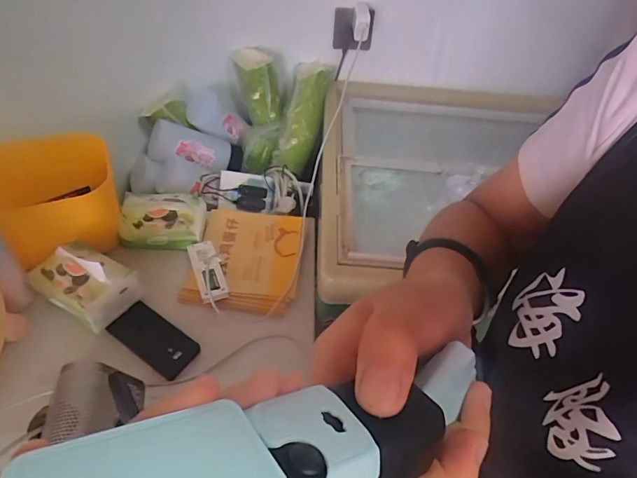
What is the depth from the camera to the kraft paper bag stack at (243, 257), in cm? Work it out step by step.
Edges: (189, 273), (297, 285)
Real size parallel to the image plane ≈ 19.8 cm
Size in pixels = √((297 − 189)² + (285 − 273)²) = 109 px
Focal length ≈ 430 px
Distance = focal length × real size ÷ size in pixels = 430 × 19.8 ÷ 109 = 78.1 cm
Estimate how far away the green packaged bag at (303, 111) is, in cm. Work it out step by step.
Edges: (318, 60), (289, 171)
Real size parallel to the image plane ≈ 26.1 cm
Size in pixels = √((318 − 289)² + (171 − 60)²) = 115 px
Distance = focal length × real size ÷ size in pixels = 430 × 26.1 ÷ 115 = 97.6 cm
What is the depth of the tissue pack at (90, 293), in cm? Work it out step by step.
Edges: (48, 257), (126, 310)
Real size parallel to the image plane ≈ 14.9 cm
Size in pixels = √((126 − 48)² + (310 − 257)²) = 94 px
Distance = focal length × real size ÷ size in pixels = 430 × 14.9 ÷ 94 = 68.2 cm
